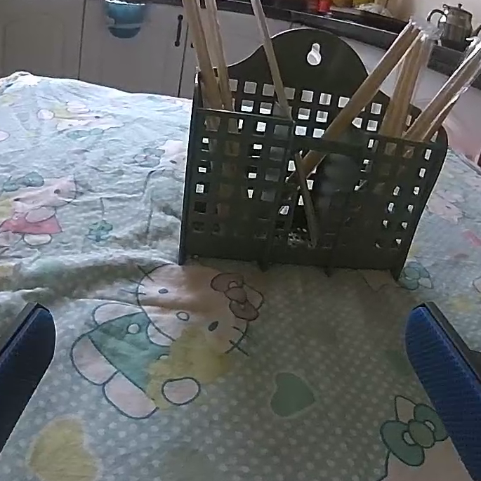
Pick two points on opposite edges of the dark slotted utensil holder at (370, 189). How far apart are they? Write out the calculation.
Actual span: about 17.8 cm
Opposite edges: (307, 265), (327, 33)
Span in pixels = sqrt((327 - 307)^2 + (265 - 33)^2) = 233 px
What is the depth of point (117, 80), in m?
1.65
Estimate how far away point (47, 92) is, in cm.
58.6
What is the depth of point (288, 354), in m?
0.23
